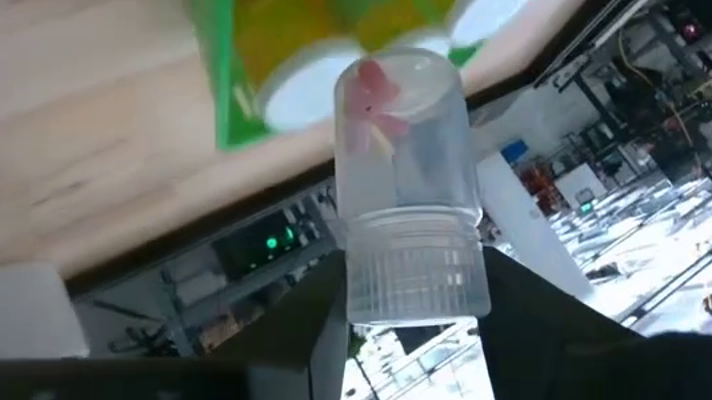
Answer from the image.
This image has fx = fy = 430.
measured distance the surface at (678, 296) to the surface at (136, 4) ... 4.201 meters.
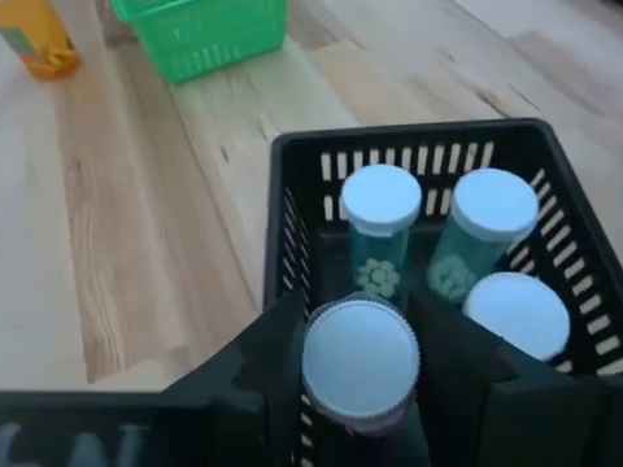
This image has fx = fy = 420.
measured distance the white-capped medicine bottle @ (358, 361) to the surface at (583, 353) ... 0.108 meters.
